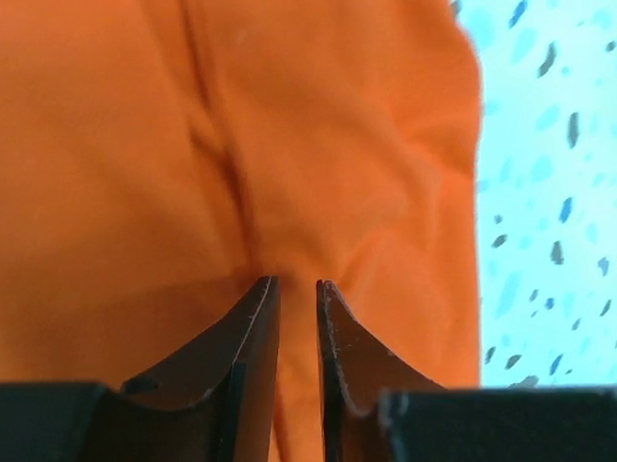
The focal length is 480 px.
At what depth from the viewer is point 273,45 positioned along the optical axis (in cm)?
13.3

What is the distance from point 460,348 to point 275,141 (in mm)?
140

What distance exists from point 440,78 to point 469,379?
0.465 ft

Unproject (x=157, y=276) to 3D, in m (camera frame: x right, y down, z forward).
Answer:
(-0.042, 0.012, 0.135)

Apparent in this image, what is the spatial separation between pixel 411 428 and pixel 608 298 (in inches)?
14.04

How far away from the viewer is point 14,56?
0.349ft

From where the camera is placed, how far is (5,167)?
0.367 ft

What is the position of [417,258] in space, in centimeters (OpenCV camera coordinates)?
(4.5, 1.1, 19.8)

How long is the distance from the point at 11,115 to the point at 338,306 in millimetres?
87

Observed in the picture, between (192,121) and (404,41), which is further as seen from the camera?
(404,41)

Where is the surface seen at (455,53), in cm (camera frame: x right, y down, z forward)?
(5.4, -6.6, 17.3)

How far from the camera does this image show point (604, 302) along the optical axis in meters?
0.323

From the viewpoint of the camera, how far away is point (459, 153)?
19.1cm

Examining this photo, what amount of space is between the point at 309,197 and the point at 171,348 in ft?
0.198

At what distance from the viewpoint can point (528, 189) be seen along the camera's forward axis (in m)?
0.244

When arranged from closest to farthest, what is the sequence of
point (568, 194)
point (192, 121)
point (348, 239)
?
1. point (192, 121)
2. point (348, 239)
3. point (568, 194)

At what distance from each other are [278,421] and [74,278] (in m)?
0.089

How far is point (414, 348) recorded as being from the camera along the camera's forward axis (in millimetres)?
203

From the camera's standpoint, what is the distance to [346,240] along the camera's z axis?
16.5 centimetres

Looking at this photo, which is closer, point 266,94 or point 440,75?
point 266,94

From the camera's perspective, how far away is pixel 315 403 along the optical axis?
7.06 inches

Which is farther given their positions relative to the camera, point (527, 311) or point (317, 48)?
point (527, 311)

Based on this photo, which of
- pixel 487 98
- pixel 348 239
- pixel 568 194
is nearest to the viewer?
pixel 348 239
